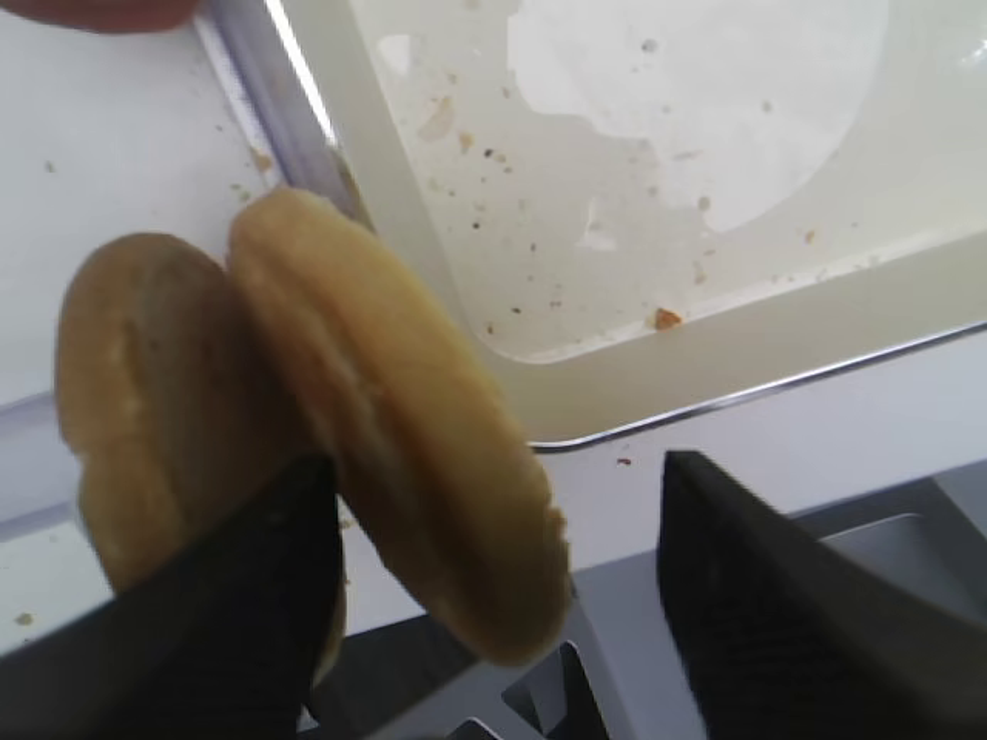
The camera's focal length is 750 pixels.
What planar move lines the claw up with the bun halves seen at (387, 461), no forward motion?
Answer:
1.6 cm left and 1.6 cm up.
